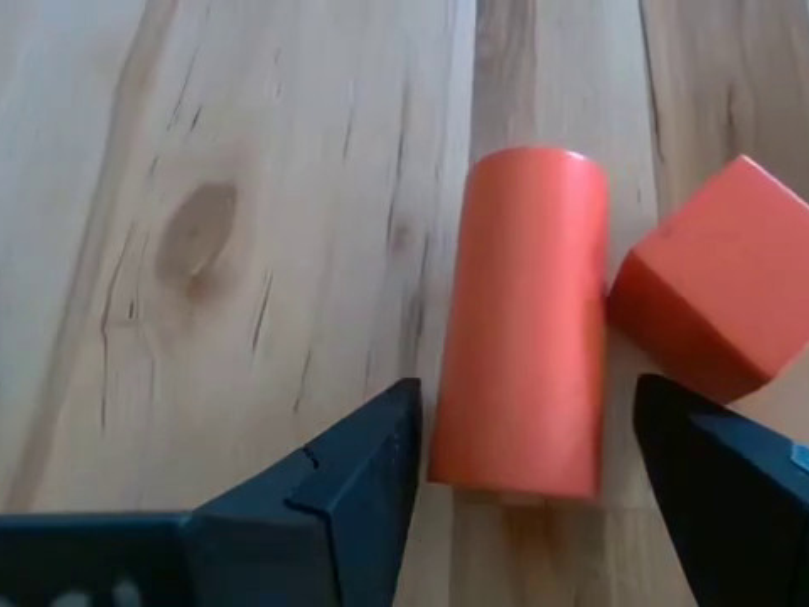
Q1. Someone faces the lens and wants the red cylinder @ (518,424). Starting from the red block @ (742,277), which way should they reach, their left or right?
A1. Right

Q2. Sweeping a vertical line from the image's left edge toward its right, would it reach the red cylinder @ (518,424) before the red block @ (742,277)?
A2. Yes

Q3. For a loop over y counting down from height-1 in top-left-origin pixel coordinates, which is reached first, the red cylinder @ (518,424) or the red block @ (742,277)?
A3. The red cylinder

